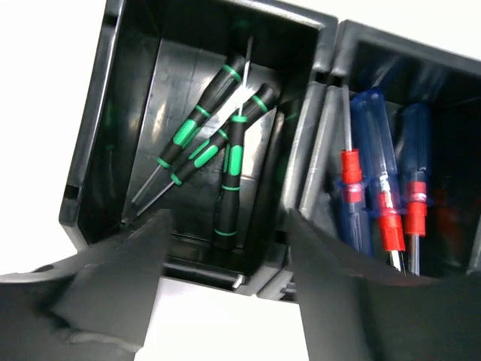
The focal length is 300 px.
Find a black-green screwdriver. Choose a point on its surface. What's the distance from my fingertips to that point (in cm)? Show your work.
Where the fingertips would meet: at (228, 217), depth ≈ 14.9 cm
Black-green screwdriver: at (226, 80), depth ≈ 21.6 cm
Forward = object depth - fingertip depth = 21.6 - 14.9 = 6.7 cm
Right of the fingertips ≈ -0.4 cm
Down from the fingertips ≈ -9.3 cm
Straight-line distance = sqrt(forward^2 + right^2 + down^2) = sqrt(6.7^2 + (-0.4)^2 + (-9.3)^2) = 11.5 cm
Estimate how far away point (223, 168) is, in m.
0.232
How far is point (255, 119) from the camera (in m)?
0.222
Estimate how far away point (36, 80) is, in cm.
21.9
